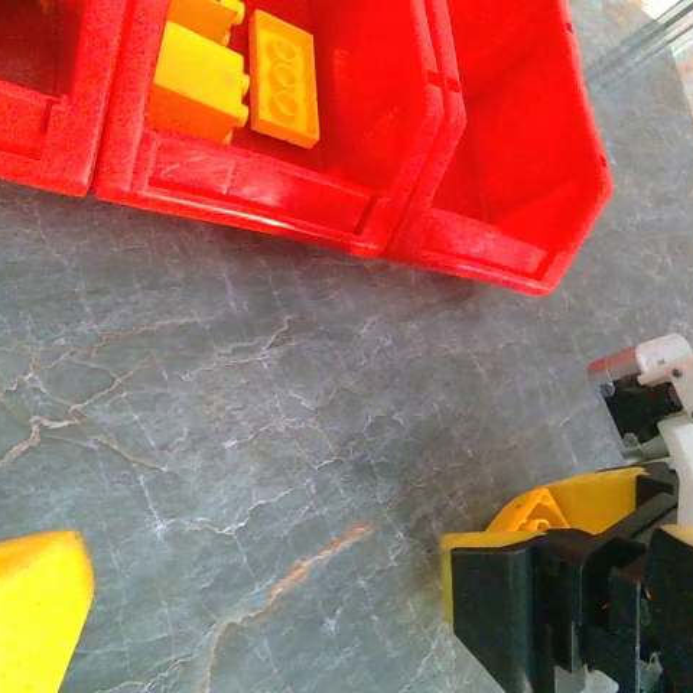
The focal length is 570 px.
The straight-line distance between the gripper tips and the small square orange plastic brick seen at <285, 101> is 9.2 inches.
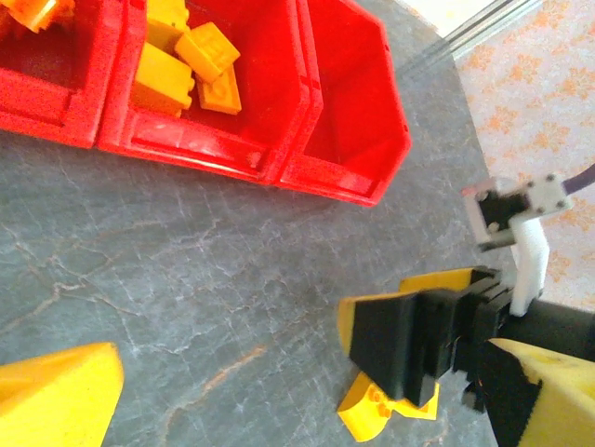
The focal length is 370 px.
The straight-line distance between the gripper tips and the small square orange plastic brick seen at <203, 47> is 8.9 inches.
